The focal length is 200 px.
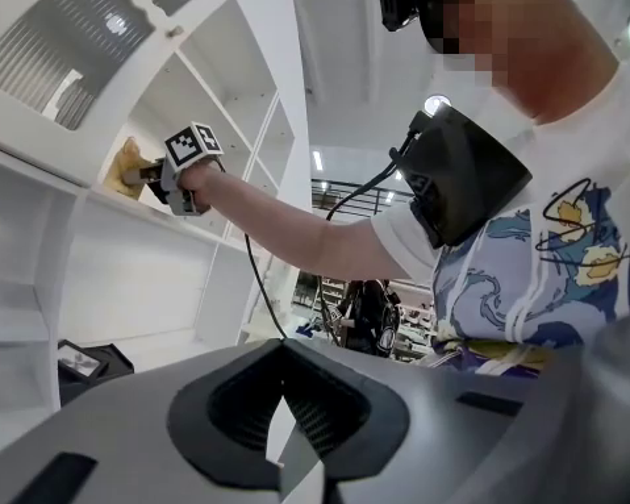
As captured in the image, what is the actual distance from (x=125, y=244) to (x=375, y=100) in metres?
5.359

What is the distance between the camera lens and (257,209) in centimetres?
32.7

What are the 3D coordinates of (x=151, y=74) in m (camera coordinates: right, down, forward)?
(-0.276, -0.317, 0.200)

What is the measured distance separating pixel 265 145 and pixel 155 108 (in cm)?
59.3

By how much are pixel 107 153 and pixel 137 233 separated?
383 millimetres

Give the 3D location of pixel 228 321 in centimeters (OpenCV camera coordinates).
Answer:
(-38.1, 31.9, 81.4)

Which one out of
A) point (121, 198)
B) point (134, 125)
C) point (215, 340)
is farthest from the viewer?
point (215, 340)

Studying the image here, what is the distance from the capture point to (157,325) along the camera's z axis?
0.604 m

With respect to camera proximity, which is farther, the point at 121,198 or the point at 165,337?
the point at 165,337

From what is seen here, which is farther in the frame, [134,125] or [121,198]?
[134,125]

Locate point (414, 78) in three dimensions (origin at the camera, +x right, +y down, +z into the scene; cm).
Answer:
(225.9, -358.6, 321.4)

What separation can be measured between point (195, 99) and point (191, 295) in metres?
0.767

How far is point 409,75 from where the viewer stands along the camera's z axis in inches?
125.82

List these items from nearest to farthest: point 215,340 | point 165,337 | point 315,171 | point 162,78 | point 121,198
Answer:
point 121,198
point 162,78
point 165,337
point 215,340
point 315,171

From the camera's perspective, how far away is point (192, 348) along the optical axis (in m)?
0.737

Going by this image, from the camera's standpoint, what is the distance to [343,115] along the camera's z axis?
4.401 m

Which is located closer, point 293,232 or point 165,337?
point 293,232

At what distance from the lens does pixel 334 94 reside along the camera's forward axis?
4004 millimetres

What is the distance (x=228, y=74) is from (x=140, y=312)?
37.89 inches

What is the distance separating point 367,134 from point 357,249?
17.933 feet

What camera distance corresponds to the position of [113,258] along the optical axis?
1.329ft

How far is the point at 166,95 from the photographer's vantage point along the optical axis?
0.343m

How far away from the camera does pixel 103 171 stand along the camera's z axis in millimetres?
324
